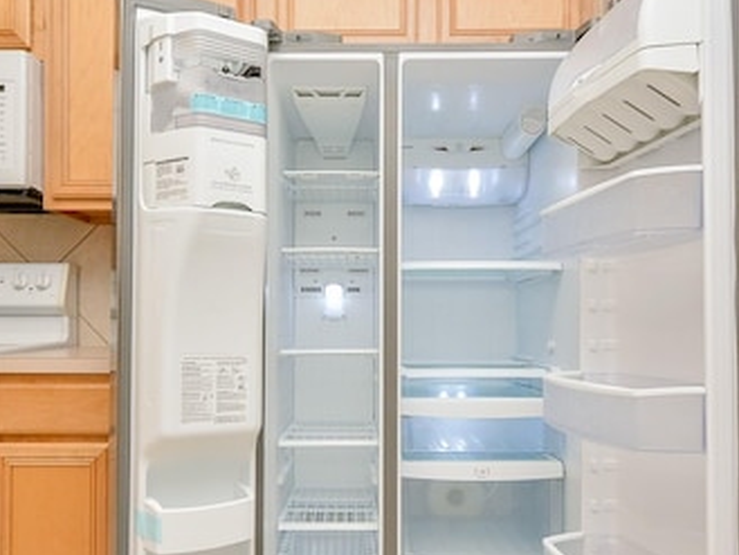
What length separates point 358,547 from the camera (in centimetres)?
199

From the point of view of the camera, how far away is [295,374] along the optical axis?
217cm

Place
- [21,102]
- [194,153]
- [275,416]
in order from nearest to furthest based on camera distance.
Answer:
[194,153], [275,416], [21,102]

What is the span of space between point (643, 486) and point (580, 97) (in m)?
0.77

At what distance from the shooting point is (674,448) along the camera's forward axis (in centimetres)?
111

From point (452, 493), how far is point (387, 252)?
75cm

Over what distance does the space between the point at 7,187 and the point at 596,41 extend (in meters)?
1.66

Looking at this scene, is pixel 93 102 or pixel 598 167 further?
pixel 93 102

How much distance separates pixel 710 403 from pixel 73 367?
156 centimetres

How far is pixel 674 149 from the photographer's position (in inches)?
54.5

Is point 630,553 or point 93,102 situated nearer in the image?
point 630,553

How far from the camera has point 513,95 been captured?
189 centimetres

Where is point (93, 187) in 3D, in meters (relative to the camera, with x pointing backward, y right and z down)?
(-2.20, -0.84, -0.27)

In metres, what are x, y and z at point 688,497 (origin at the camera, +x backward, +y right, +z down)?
(-1.30, 0.57, 0.39)

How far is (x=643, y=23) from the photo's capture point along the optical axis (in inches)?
44.6

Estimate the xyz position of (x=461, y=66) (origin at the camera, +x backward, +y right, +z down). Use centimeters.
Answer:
(-177, 21, -49)

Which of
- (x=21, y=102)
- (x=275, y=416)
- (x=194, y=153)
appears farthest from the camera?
(x=21, y=102)

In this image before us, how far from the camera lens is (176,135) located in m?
1.43

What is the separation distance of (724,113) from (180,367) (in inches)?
40.8

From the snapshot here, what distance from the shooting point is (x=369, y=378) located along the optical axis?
2211 millimetres

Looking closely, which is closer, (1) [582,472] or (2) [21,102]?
(1) [582,472]

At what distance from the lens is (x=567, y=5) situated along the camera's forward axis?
2248 millimetres

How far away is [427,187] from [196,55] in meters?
0.84
